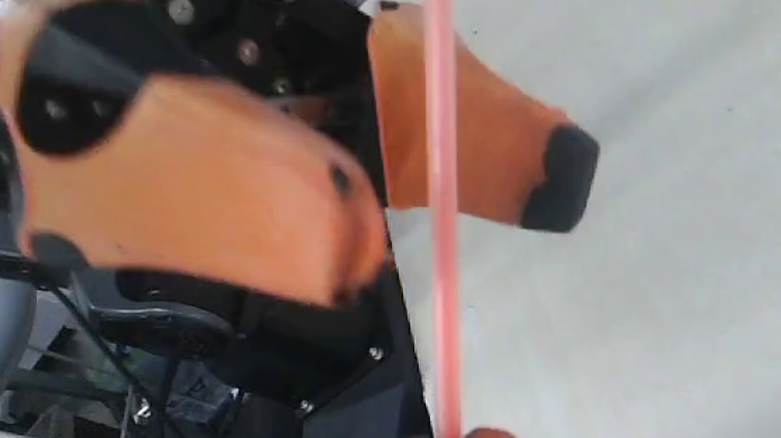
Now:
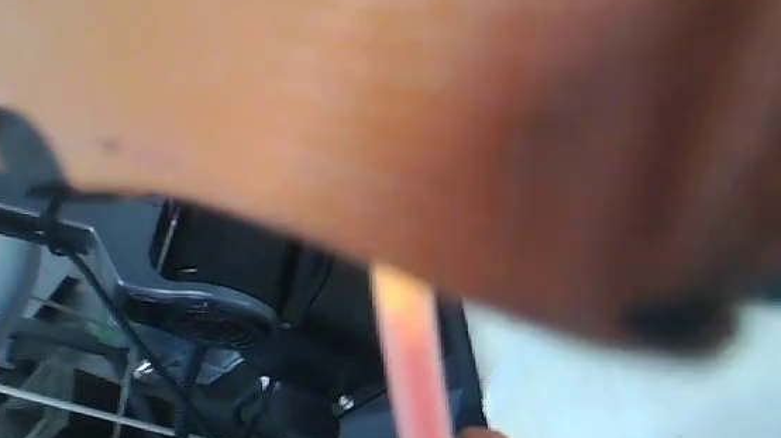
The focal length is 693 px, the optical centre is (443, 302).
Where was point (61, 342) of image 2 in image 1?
[60, 392]
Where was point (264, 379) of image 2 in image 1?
[234, 391]
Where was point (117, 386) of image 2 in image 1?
[117, 430]
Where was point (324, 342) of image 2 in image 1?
[280, 351]
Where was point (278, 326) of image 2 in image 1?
[234, 336]
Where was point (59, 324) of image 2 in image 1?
[59, 374]
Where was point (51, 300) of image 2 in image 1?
[49, 350]
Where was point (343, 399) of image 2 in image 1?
[303, 403]
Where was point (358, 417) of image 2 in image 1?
[318, 418]
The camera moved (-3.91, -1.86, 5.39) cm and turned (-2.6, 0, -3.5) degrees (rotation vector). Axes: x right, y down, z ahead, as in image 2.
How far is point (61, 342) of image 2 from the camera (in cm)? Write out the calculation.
In image 1: (60, 392)
Lens distortion: small
With the camera's turn undone = (60, 392) rotated by (2.6, 0, 3.5) degrees = (58, 337)
Shift in y = 337 - 342 = -5 px, too small to triangulate
Depth ≈ 245.7 cm
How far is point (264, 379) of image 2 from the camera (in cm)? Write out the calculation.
In image 1: (234, 391)
Lens distortion: small
With the camera's turn undone = (234, 391) rotated by (2.6, 0, 3.5) degrees = (231, 346)
Shift in x = 231 - 264 = -33 px
Pixels from centre = 231 - 443 = -212 px
Depth = (focal length * move right - pixels from centre * move ahead) / shift = (693 * (-3.91) - (-212) * 5.39) / (-33) = (-2709.63 - (-1142.68)) / (-33) = -1566.95 / (-33) = 47.5 cm
